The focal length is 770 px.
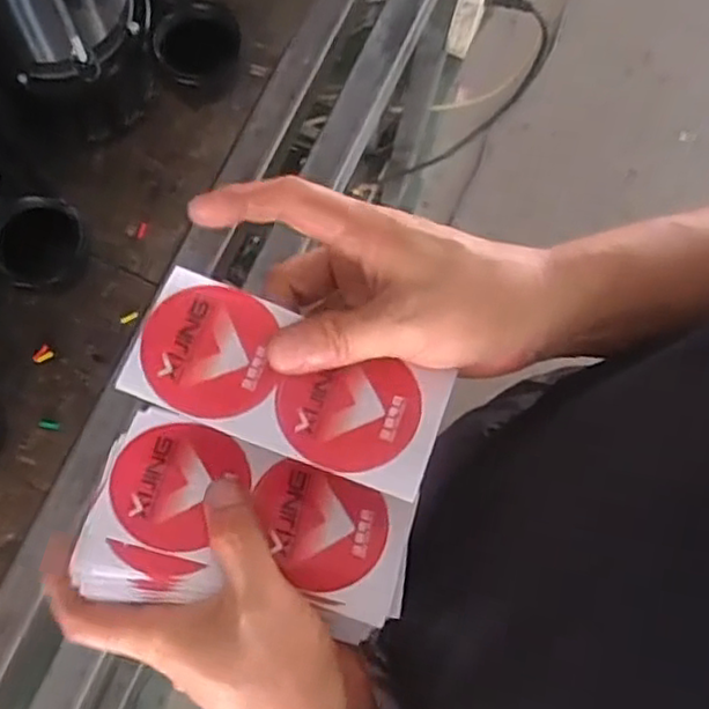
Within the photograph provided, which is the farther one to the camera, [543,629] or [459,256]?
[459,256]

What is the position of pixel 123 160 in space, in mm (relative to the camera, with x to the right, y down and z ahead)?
(-213, -176, 688)

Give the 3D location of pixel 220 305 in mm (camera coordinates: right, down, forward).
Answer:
(-66, -23, 370)

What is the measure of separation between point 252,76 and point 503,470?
0.508 m

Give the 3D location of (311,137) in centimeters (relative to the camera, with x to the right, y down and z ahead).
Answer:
(-8.8, -41.5, 148.3)

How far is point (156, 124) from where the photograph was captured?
0.690 m

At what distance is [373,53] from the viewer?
72.0 cm

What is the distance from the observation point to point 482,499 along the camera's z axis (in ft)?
1.184

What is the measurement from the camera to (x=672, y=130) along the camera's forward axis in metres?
1.741

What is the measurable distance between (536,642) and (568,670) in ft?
0.079

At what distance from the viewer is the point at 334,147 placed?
2.354 feet

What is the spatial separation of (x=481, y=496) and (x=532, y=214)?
1.407 metres

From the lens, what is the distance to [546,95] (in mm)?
1636

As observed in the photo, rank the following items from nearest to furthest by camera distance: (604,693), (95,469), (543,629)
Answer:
(604,693) → (543,629) → (95,469)

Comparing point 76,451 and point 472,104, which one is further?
point 472,104

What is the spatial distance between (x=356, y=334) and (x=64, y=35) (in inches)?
15.23

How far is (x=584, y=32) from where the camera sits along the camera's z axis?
1.692m

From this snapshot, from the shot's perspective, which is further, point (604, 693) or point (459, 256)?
point (459, 256)

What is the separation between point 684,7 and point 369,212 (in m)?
1.818

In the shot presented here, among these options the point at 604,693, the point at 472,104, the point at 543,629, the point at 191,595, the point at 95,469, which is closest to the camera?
the point at 604,693

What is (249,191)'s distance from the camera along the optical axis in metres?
0.358

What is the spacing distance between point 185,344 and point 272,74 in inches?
16.89

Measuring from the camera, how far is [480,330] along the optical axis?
349 mm
